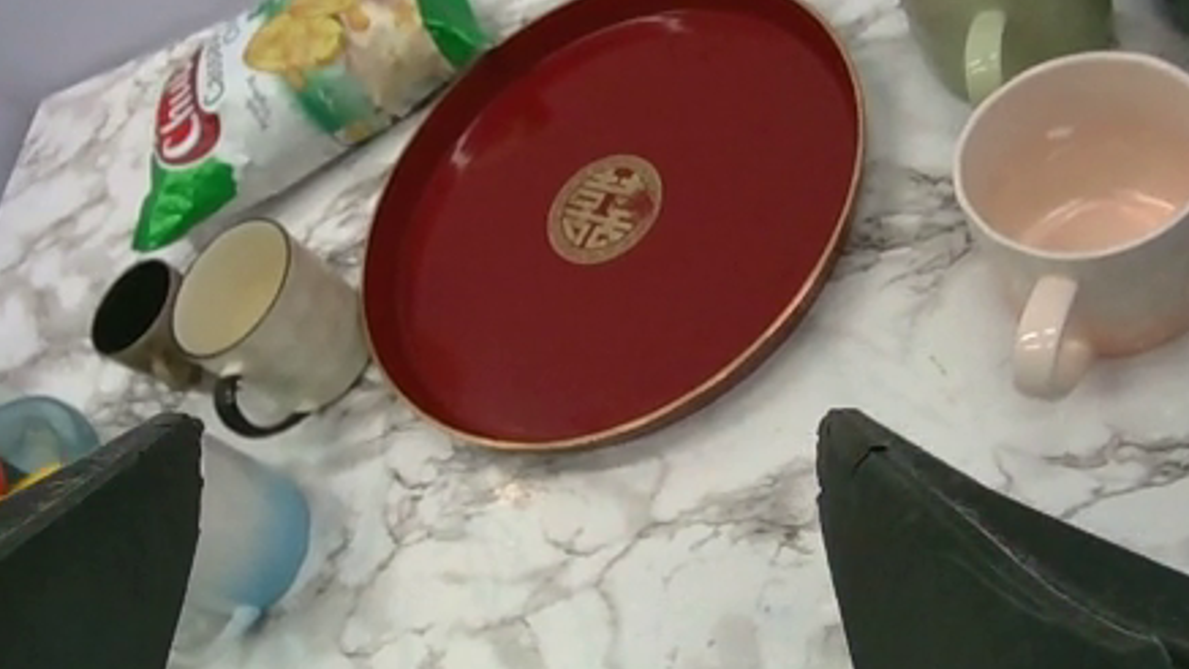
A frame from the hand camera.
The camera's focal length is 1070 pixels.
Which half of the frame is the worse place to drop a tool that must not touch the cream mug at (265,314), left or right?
left
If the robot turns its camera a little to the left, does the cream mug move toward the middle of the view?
yes
